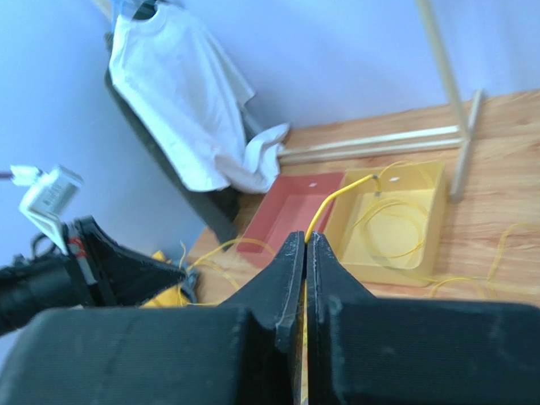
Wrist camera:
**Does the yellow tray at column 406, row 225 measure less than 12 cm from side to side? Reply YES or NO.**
NO

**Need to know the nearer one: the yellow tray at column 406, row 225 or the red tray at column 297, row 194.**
Looks like the yellow tray.

